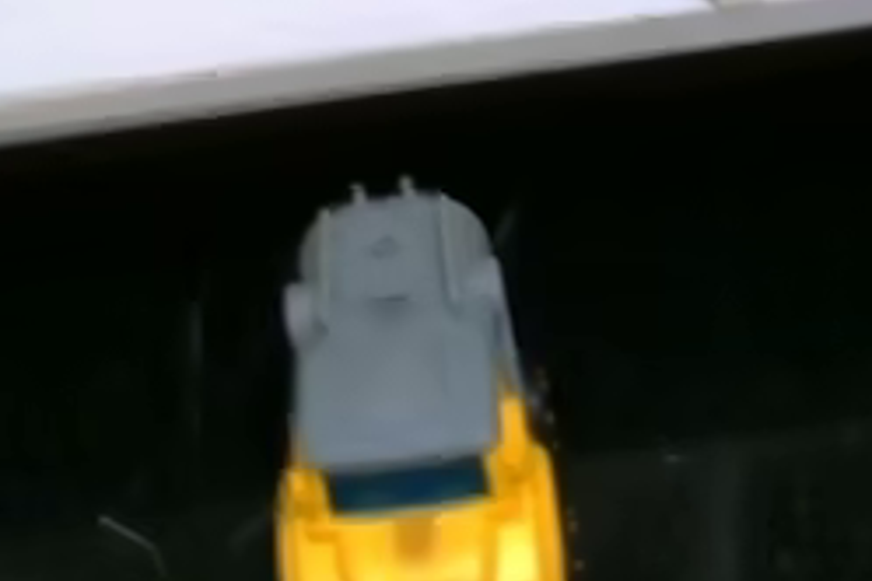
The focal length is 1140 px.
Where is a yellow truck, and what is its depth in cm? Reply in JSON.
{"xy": [421, 537], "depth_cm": 22.1}
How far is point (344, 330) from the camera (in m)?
0.246
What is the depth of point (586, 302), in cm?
34.6
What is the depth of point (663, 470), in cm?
28.8
